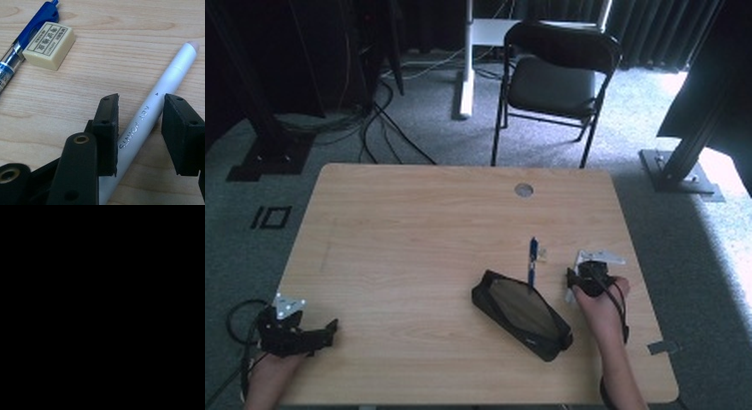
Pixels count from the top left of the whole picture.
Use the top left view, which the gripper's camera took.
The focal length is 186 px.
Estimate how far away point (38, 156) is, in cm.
10.3
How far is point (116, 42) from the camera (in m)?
0.14
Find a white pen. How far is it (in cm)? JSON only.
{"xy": [155, 115], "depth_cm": 10.7}
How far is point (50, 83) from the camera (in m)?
0.13
